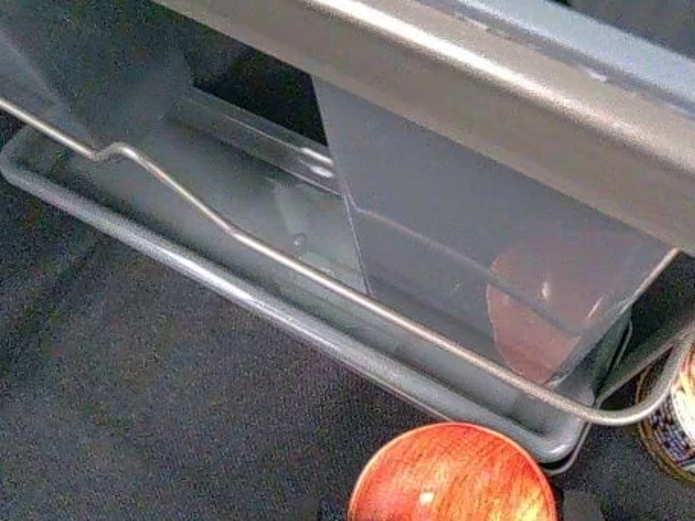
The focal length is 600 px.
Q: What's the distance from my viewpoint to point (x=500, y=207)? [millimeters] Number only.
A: 88
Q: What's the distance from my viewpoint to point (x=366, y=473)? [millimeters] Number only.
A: 169
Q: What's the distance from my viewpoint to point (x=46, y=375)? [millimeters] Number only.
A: 220
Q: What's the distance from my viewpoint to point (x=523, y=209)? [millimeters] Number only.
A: 85
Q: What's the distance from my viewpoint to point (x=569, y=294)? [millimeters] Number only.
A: 99
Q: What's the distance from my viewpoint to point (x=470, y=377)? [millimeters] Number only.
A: 187
